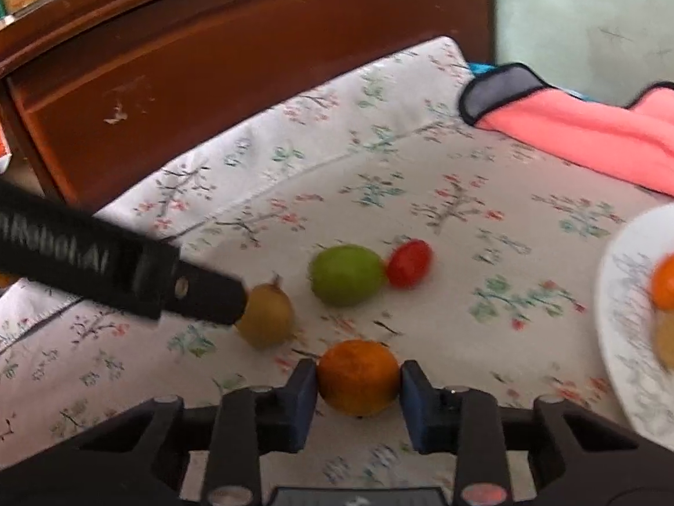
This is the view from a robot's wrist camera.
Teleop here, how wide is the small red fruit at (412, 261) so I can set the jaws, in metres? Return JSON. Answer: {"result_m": 0.019}
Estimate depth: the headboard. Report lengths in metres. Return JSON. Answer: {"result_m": 0.246}
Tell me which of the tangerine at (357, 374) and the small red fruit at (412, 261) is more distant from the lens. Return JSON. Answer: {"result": "small red fruit"}
